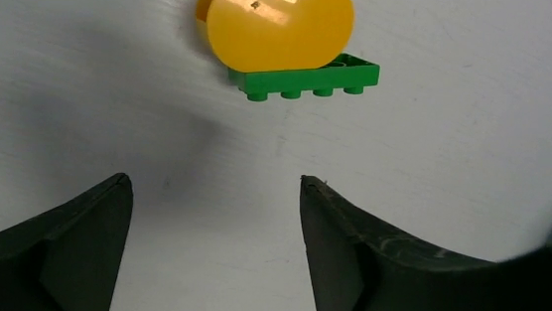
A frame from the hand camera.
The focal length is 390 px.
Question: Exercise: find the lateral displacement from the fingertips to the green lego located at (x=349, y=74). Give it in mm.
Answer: 59 to the right

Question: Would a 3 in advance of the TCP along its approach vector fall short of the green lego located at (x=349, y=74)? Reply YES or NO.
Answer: NO

